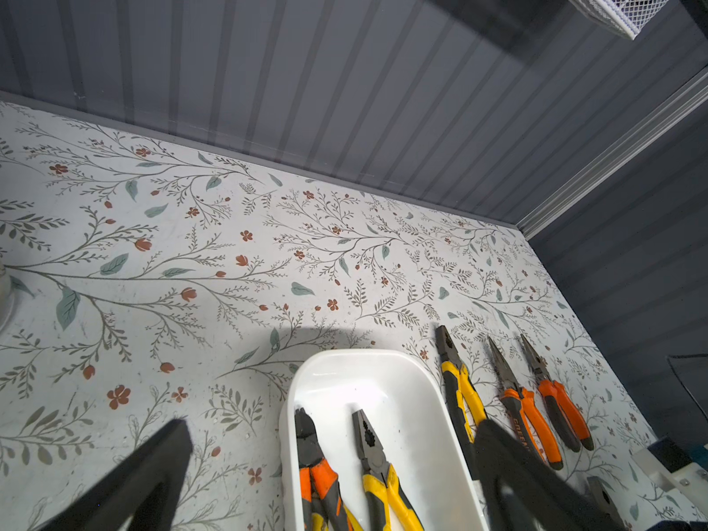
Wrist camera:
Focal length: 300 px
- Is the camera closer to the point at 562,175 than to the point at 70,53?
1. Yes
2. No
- 2
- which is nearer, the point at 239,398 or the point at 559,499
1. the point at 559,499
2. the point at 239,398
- 1
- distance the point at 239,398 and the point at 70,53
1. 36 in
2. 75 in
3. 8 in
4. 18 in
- 4
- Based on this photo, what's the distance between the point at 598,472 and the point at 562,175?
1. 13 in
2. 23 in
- 2
